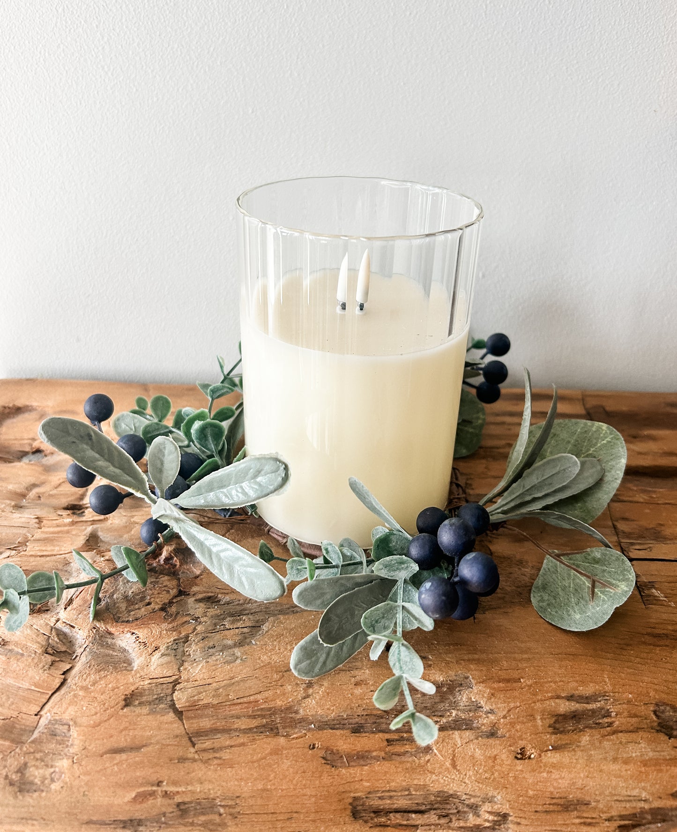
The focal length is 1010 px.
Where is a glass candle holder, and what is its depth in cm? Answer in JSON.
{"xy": [354, 344], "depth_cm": 39.9}
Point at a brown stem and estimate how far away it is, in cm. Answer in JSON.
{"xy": [564, 561], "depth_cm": 42.3}
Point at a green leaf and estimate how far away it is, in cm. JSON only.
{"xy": [225, 557], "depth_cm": 36.3}
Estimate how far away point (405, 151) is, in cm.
51.5
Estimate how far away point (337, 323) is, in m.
0.402
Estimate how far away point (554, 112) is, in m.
0.506
